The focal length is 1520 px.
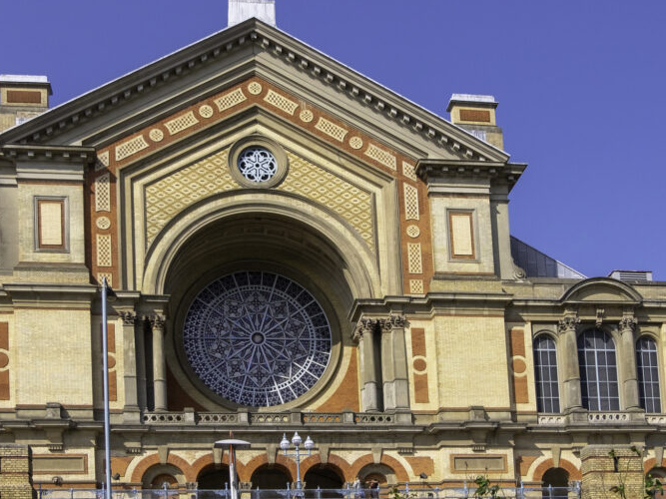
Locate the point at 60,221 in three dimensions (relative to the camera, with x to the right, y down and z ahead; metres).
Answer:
(-9.92, -1.04, 55.11)

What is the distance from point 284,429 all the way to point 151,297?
22.4 feet

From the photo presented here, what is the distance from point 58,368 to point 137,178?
8.07 meters

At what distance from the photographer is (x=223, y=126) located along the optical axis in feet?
190

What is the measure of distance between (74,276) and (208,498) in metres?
14.1

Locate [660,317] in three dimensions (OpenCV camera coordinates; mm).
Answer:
(12699, 2653, 58950)

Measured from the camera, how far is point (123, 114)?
5700 centimetres

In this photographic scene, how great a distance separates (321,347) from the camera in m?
59.6

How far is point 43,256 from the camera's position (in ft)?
179

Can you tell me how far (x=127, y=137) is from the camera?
5694 centimetres

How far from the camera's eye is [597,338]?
5860 cm

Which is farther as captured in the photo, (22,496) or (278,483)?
(278,483)

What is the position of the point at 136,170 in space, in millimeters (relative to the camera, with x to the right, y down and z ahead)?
(-7360, -2971, 56685)

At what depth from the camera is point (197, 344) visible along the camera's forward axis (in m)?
58.8

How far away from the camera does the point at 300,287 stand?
6064 centimetres

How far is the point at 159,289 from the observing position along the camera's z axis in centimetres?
5545

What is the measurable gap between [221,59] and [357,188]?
7221 mm

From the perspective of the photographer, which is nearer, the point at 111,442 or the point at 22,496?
the point at 22,496

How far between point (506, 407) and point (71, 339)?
1604 centimetres

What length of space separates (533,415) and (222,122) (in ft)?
52.9

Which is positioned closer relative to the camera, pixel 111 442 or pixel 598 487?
pixel 598 487
